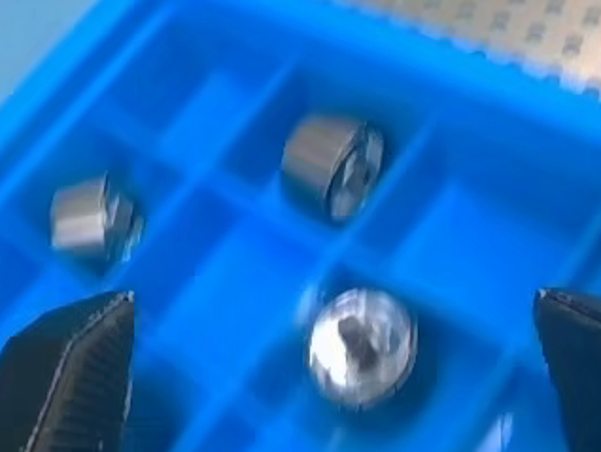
depth of pixel column 592, row 6
(in cm) -> 28.2
What is the direct line distance between pixel column 600, row 286 and pixel column 450, row 231 in cm? -> 4.7
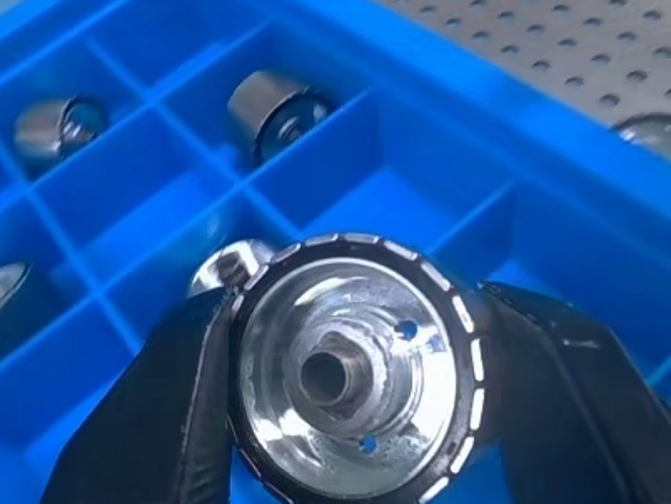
depth of pixel column 202, row 45
(in cm) -> 26.8
What is the direct line distance between pixel column 643, row 264 and pixel column 119, row 32 in cm? -> 20.7
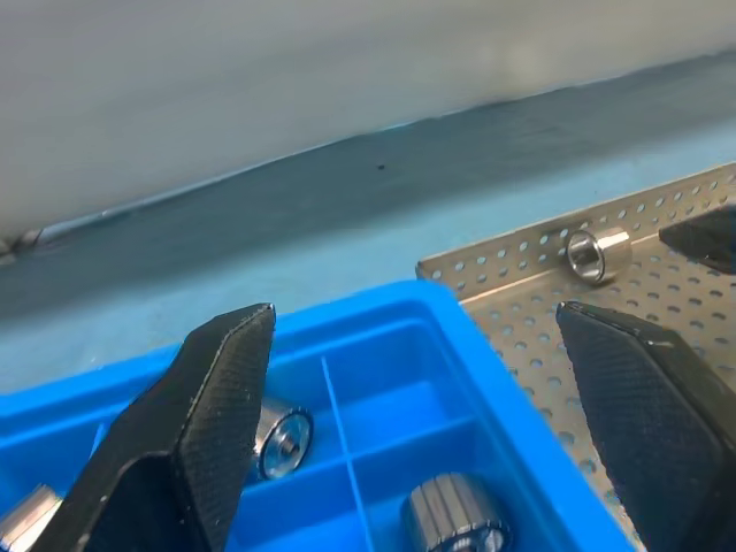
depth of pixel column 675, row 207
(in cm) -> 31.4
What is the direct line distance between pixel column 675, row 207 and pixel column 481, row 225 in cm? -> 13.6
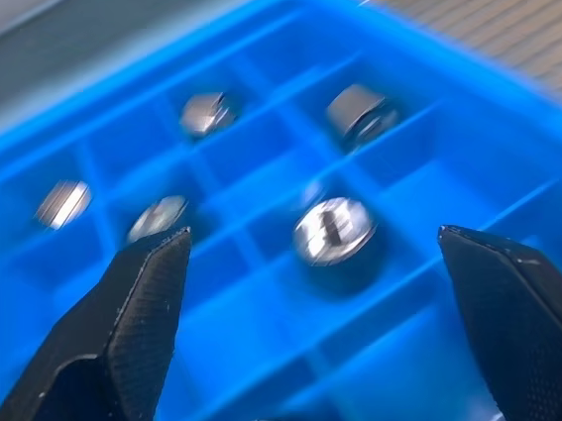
depth of pixel column 232, row 238
(in cm) -> 16.2
What is the direct line distance between pixel column 507, row 390 and pixel column 389, row 290 in cm? -> 5.7
